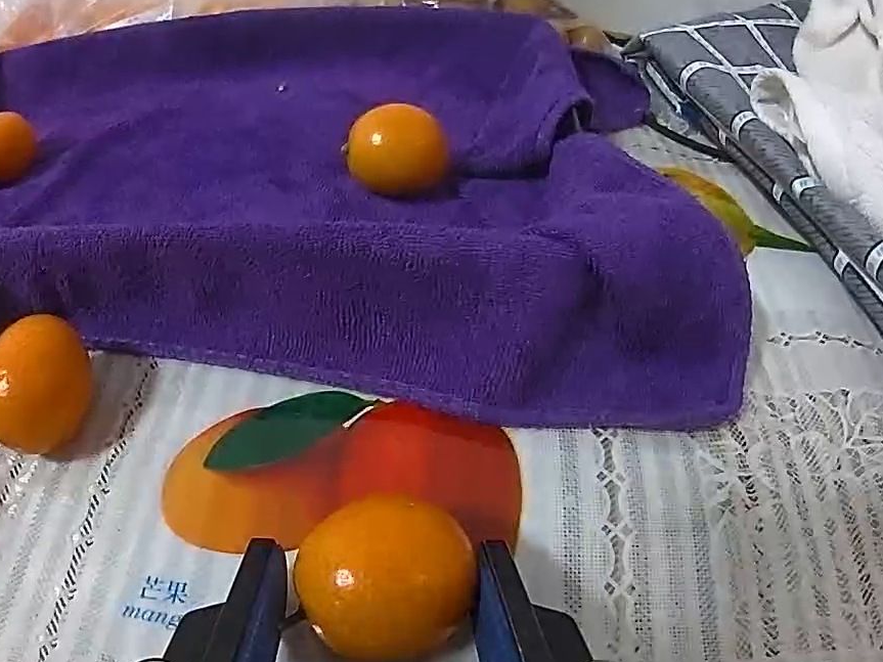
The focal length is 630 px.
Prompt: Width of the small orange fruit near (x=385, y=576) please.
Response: 3.2 cm

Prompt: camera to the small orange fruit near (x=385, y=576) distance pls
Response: 10.1 cm

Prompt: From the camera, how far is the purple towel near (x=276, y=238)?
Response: 14.5 cm

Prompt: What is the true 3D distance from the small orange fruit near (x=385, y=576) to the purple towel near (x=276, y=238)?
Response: 8.4 cm

